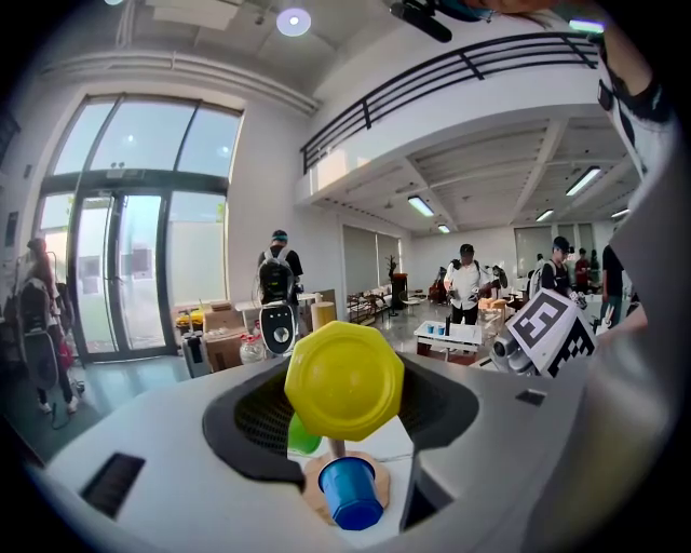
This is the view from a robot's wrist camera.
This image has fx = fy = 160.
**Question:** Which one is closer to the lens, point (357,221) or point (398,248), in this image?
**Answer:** point (357,221)

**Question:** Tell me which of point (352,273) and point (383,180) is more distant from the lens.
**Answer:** point (352,273)

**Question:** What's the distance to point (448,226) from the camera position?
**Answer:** around 4.83 metres

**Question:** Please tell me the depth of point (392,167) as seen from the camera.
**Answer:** around 2.14 metres

